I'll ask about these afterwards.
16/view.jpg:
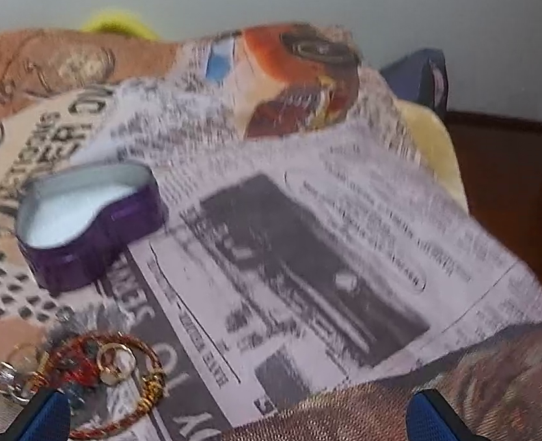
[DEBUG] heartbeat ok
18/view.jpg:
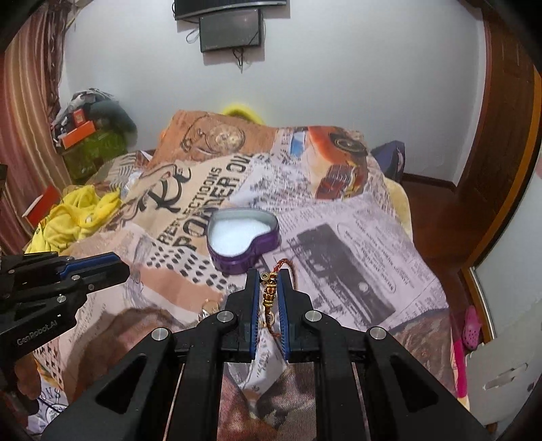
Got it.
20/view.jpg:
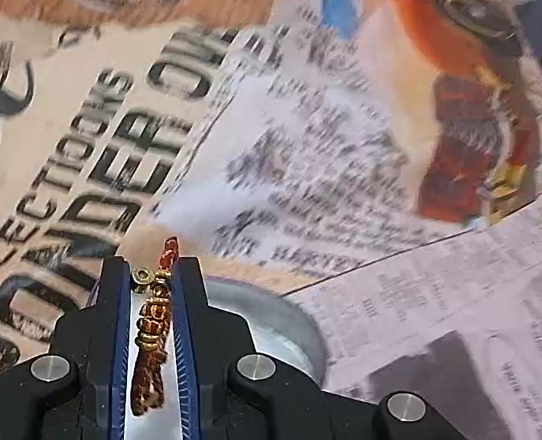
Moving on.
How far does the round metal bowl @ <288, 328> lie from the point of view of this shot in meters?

0.197

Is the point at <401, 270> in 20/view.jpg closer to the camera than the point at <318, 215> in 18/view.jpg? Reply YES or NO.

YES.

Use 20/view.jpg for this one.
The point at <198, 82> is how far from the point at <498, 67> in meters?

0.377

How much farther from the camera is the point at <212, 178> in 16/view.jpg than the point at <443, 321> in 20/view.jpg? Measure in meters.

0.065

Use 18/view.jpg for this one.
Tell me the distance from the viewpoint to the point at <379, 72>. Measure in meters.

0.976

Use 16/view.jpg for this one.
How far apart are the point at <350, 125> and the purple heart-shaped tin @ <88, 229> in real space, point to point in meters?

0.283

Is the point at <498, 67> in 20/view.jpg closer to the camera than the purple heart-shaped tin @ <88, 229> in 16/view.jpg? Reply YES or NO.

NO.

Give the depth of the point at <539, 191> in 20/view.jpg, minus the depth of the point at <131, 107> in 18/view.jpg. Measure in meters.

-0.922

